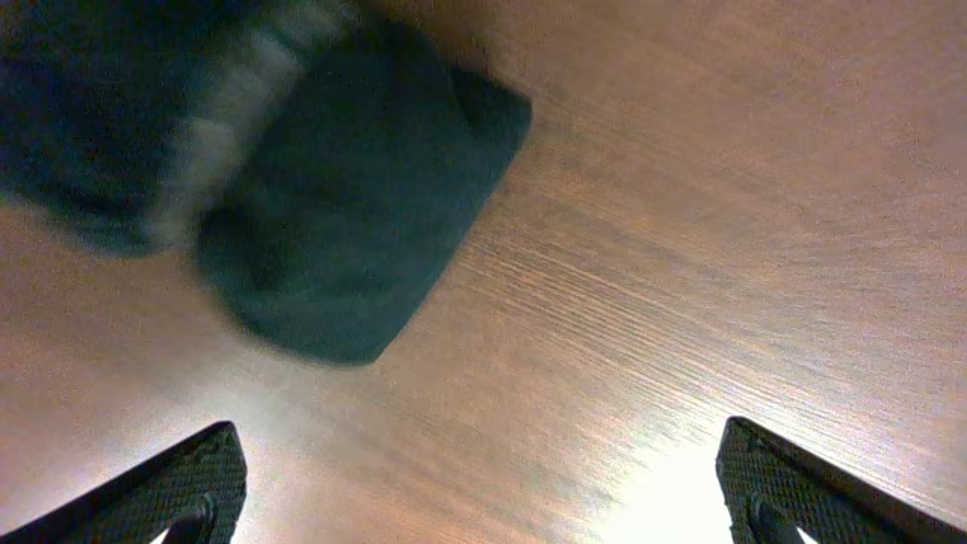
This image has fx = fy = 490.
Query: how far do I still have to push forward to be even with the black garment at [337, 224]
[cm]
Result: 9.2 centimeters
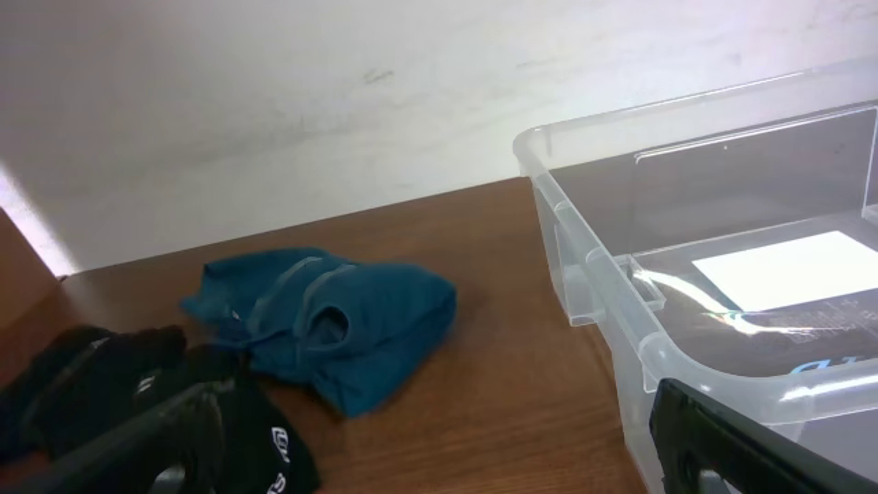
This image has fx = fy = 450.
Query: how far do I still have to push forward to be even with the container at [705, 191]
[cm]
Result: 29.6 centimeters
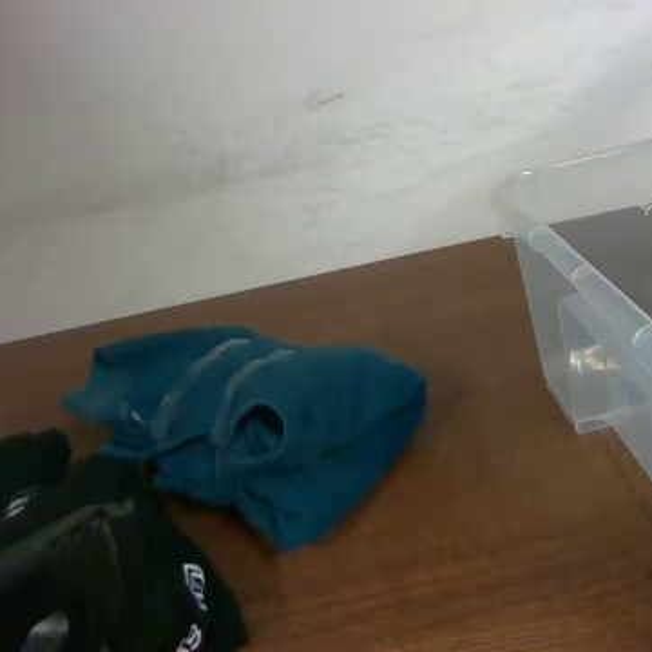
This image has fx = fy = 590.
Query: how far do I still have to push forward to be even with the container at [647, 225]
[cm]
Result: 28.9 centimeters
